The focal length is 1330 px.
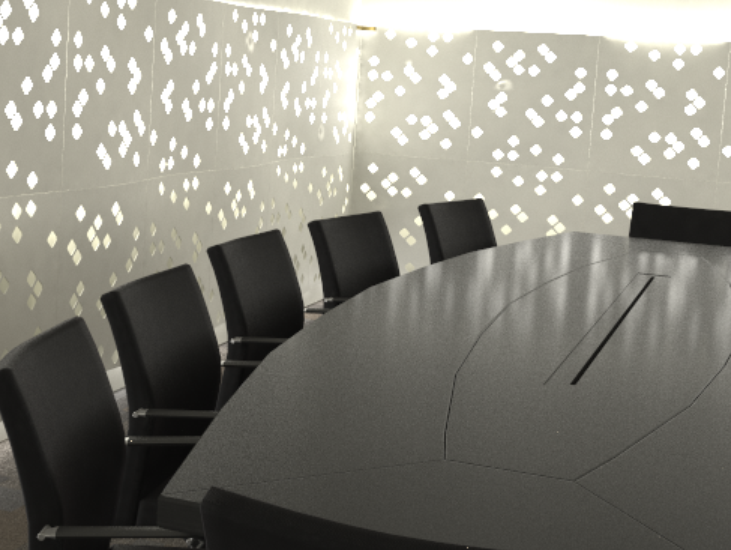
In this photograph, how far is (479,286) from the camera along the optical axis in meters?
3.44

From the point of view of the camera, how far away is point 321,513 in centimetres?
163

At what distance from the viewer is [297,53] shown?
232 inches

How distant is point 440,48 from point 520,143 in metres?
0.62

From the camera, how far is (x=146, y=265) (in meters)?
4.69

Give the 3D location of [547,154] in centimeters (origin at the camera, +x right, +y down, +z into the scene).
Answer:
(89, -60, 661)

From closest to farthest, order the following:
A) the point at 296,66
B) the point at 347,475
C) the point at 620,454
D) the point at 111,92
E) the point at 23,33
the point at 347,475
the point at 620,454
the point at 23,33
the point at 111,92
the point at 296,66

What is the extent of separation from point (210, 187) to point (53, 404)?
3.24 meters

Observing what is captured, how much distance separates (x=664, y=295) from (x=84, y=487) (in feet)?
6.28

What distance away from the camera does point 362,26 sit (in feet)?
22.0

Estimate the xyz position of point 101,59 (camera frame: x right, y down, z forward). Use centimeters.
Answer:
(-85, -69, 421)

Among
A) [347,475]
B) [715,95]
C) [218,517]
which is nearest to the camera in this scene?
[218,517]

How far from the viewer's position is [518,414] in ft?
7.16

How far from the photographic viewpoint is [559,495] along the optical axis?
5.84 feet

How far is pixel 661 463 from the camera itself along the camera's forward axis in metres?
1.96

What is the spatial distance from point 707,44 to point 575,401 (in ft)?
14.5

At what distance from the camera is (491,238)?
4.75 meters

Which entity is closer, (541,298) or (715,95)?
(541,298)

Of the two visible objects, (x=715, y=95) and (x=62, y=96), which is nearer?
(x=62, y=96)

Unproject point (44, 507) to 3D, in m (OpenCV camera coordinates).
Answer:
(-0.44, 0.32, 1.82)

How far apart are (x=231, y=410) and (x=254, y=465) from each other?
0.27 meters

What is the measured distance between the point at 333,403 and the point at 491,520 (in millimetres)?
548

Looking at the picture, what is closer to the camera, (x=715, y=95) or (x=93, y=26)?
(x=93, y=26)
